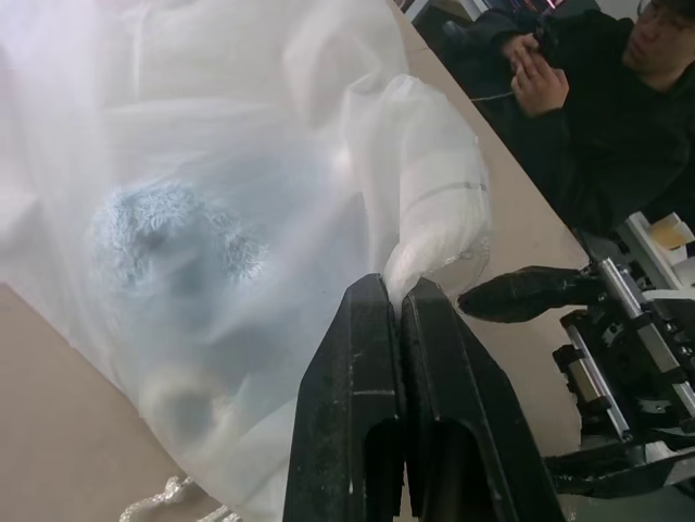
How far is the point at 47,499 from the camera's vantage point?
13.6 cm

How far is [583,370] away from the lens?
0.183 metres

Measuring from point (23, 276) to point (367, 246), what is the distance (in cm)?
12.6

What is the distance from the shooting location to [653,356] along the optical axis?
17.2 centimetres

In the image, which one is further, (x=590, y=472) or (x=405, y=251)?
(x=590, y=472)

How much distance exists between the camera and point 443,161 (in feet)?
0.338

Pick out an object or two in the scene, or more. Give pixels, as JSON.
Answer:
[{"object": "person", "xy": [608, 98]}]

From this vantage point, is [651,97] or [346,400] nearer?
[346,400]

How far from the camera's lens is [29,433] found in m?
0.140

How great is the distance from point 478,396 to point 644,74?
1033 mm

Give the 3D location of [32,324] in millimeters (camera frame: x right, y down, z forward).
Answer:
(-111, 22, 149)

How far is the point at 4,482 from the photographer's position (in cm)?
13.2

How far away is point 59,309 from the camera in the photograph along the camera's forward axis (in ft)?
0.497

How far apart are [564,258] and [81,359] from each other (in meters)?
0.493

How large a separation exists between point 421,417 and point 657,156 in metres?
1.011

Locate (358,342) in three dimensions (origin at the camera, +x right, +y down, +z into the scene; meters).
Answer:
(0.002, 0.012, 0.068)

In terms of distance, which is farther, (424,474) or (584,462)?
(584,462)

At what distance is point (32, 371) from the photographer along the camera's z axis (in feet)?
0.479
